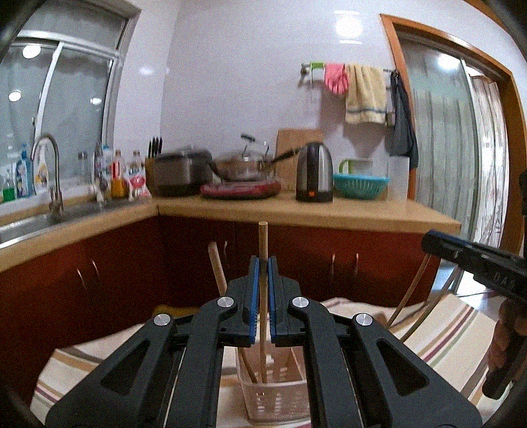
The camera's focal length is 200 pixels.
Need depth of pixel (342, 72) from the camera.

Close to 819 millimetres.

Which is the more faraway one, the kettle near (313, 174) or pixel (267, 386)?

It's the kettle near (313, 174).

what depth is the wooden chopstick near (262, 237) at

I'd say 114 millimetres.

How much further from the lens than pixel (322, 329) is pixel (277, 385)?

Depth difference is 65 millimetres.

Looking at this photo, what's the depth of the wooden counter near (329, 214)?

Approximately 563 millimetres.

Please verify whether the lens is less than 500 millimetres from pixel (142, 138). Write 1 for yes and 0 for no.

0

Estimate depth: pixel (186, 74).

Its depth is about 1199 millimetres.

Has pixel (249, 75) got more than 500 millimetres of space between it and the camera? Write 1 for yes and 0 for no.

1

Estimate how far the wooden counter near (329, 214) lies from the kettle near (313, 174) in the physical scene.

Around 190 millimetres, point to point.

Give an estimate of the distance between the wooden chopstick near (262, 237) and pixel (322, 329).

Best guess: 63 millimetres.

